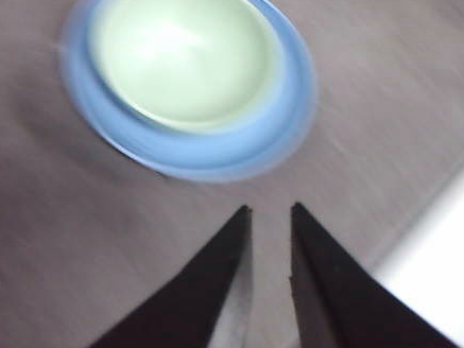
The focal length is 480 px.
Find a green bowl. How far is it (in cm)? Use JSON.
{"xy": [183, 49], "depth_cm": 42.1}
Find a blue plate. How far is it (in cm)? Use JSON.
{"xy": [246, 150], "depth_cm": 39.2}
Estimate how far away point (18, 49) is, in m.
0.389
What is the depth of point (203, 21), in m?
0.429
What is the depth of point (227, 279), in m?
0.086
